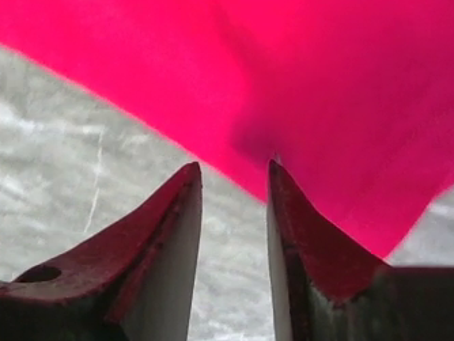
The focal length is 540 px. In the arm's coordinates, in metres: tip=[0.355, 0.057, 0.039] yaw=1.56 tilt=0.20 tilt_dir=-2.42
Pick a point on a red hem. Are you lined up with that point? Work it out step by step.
Red hem: at (162, 127)
Going straight down, the gripper lands at: (245, 120)
Offset right in the image ≈ -0.027 m
Offset up in the image ≈ -0.007 m
Image right, in the arm's axes = (cos(yaw), sin(yaw)) = (cos(1.56), sin(1.56)) = (0.011, 1.000)
Image up, in the arm's axes = (-sin(yaw), cos(yaw)) = (-1.000, 0.011)
Move = offset right × image right + offset up × image up = -0.027 × (0.011, 1.000) + (-0.007) × (-1.000, 0.011) = (0.007, -0.027) m
Target = tip + move = (0.355, 0.057) + (0.007, -0.027) = (0.362, 0.030) m
Length of the move = √(0.007² + (-0.027)²) = 0.028 m
Lined up (within 0.02 m)? 0.028 ≥ 0.02, so no
